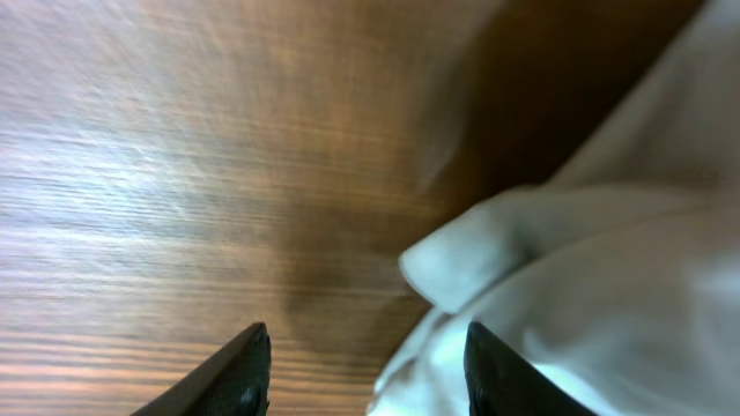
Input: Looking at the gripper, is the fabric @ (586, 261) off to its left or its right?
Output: Right
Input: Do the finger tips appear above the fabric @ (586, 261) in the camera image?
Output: No
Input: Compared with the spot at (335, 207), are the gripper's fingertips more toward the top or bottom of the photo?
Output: Bottom
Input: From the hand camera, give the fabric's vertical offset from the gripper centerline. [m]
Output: Up 0.02 meters
